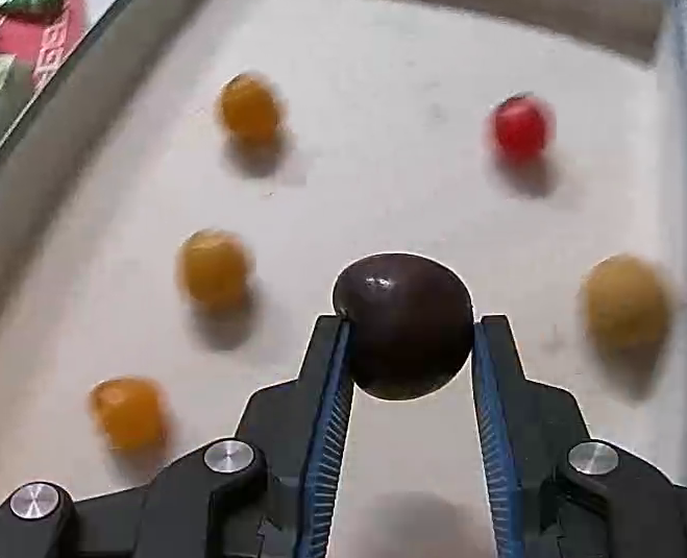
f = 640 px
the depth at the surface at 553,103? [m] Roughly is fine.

0.23

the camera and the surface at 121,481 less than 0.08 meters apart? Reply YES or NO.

NO

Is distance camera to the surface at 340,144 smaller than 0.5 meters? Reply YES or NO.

YES

